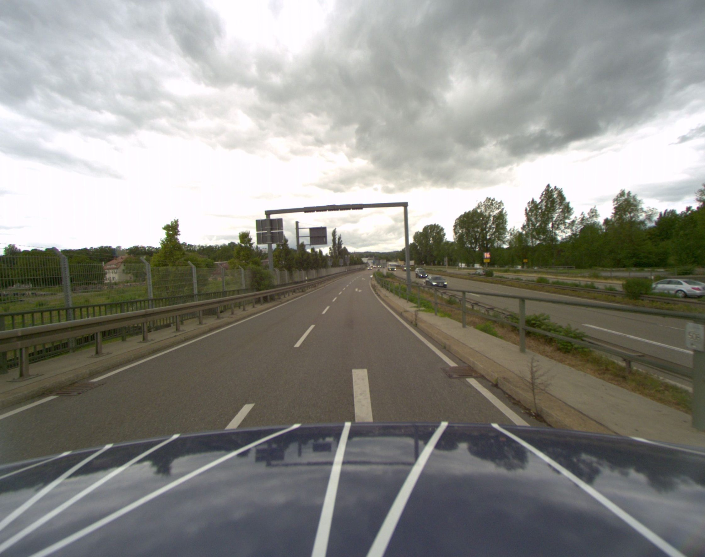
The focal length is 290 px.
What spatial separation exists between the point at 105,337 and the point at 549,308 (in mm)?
23754

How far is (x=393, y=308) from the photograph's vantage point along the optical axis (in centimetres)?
1418

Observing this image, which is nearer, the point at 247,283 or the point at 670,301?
the point at 247,283

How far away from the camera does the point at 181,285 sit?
38.1ft

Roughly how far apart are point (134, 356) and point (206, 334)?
258 cm

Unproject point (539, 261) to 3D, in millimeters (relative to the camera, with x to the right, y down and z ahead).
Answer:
(51860, -4764, 80849)

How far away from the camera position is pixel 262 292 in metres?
17.4

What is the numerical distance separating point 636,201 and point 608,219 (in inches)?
267

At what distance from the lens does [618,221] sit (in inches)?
1963

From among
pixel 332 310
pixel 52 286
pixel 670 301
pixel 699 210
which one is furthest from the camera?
pixel 699 210

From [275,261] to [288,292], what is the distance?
363 centimetres

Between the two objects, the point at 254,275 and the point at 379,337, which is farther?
the point at 254,275

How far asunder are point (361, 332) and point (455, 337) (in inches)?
113

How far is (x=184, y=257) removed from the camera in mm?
11892

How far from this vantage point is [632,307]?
19460 millimetres

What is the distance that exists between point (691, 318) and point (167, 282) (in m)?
26.5

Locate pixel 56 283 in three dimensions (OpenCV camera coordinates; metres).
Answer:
(-6.19, 0.12, 5.85)

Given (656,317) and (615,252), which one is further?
(615,252)

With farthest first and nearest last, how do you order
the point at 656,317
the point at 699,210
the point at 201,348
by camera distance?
the point at 699,210
the point at 656,317
the point at 201,348

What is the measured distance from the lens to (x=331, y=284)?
1649 inches

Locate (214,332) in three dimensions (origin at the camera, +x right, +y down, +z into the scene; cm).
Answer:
(-460, 176, 932)

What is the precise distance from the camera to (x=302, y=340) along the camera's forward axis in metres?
7.90

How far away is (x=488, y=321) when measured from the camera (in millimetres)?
15509
